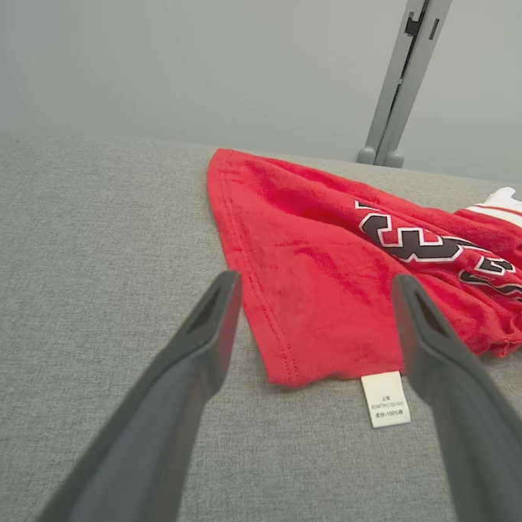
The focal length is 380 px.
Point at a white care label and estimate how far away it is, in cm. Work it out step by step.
Pixel: (387, 397)
Edge pixels: (379, 373), (392, 424)
Apparent size = sqrt((392 - 379)^2 + (424 - 373)^2) = 53 px
Physical size ≈ 3.0 cm
Distance = focal length * physical size / apparent size = 380 * 3.0 / 53 = 21.5 cm
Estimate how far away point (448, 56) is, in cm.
71.2
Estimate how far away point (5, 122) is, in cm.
71.3
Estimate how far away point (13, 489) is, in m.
0.17
